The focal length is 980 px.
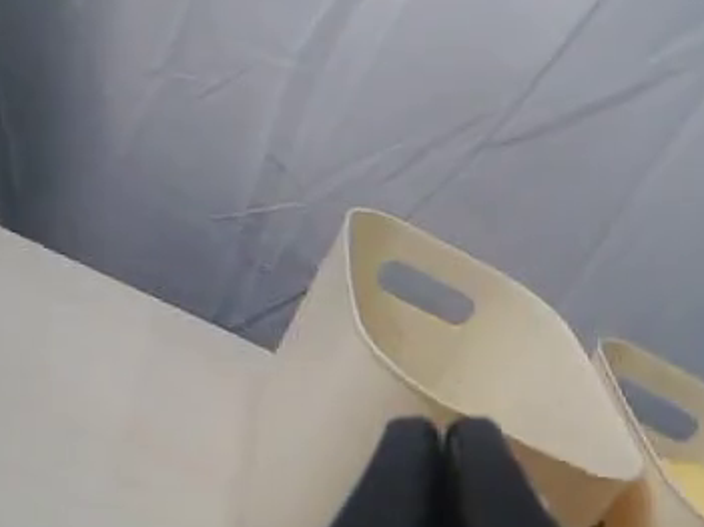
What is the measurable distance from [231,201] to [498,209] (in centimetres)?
23.1

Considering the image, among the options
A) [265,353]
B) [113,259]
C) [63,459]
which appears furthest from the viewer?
[113,259]

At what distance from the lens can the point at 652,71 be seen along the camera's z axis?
786mm

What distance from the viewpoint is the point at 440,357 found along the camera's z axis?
71.1 cm

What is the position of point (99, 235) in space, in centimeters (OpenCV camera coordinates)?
(-22.4, -2.6, 90.6)

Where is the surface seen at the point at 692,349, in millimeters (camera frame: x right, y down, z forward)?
(316, 80, 898)

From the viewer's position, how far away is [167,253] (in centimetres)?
89.5

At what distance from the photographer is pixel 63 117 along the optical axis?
87.7cm

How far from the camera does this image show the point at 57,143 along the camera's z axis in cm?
89.2

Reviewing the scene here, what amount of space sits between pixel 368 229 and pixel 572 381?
16.6cm

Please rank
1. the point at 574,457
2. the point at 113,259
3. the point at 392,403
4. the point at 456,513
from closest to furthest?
the point at 456,513 < the point at 392,403 < the point at 574,457 < the point at 113,259

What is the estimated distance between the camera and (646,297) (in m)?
0.875

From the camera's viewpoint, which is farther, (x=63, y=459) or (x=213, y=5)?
(x=213, y=5)

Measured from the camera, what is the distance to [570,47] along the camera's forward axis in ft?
2.559

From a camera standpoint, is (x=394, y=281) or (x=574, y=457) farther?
(x=394, y=281)

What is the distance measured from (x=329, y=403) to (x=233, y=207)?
1.338ft

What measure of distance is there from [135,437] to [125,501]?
0.177 ft

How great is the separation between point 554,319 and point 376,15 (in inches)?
11.38

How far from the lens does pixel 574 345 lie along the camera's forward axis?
0.645 meters

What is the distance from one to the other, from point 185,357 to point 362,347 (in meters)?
0.231

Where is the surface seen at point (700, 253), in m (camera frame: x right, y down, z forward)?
(0.309, -0.009, 0.854)

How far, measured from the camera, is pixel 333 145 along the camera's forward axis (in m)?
0.830

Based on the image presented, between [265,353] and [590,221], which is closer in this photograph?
[265,353]
